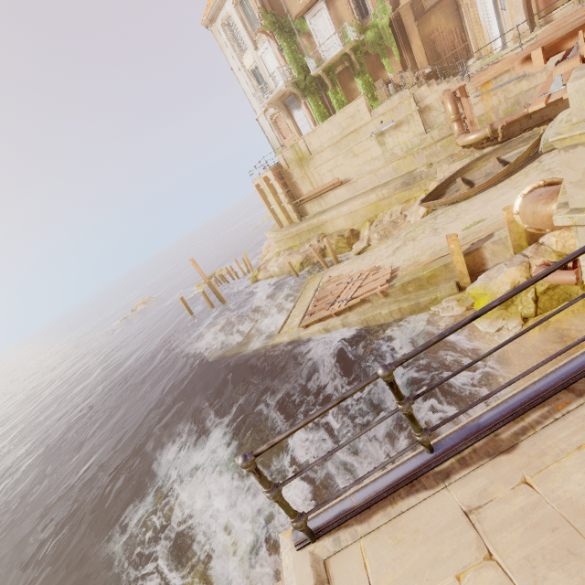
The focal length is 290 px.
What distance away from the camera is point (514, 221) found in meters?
9.14

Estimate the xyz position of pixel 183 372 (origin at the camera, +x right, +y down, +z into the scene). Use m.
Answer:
(-8.22, 6.02, 22.02)

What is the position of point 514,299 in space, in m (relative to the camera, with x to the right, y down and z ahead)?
(6.78, 0.21, 8.95)

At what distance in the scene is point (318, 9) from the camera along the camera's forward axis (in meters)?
21.2

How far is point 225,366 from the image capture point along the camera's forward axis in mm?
19062

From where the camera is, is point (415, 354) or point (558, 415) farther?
point (558, 415)

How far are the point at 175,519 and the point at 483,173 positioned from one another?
19.5 m

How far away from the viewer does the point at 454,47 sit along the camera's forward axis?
20891mm

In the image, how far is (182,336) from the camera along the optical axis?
29719 millimetres

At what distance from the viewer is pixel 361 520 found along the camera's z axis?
226 centimetres

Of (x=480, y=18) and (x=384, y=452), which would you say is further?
(x=480, y=18)

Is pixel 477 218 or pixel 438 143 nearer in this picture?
pixel 477 218

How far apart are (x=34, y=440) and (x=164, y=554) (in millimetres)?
27194

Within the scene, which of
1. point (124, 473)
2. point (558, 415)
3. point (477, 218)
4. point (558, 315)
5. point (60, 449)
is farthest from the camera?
point (60, 449)

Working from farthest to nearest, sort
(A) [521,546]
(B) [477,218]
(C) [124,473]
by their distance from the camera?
1. (C) [124,473]
2. (B) [477,218]
3. (A) [521,546]

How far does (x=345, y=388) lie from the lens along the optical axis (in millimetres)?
11453

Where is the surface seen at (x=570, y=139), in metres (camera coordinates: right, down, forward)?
(2.16, -1.19, 2.27)

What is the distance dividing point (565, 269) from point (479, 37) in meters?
23.4

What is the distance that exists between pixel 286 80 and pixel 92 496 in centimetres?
3144

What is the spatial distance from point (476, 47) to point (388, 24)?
6.39 meters

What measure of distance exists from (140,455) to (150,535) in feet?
20.4

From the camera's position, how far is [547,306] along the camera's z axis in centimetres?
837

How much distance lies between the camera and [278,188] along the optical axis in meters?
25.8
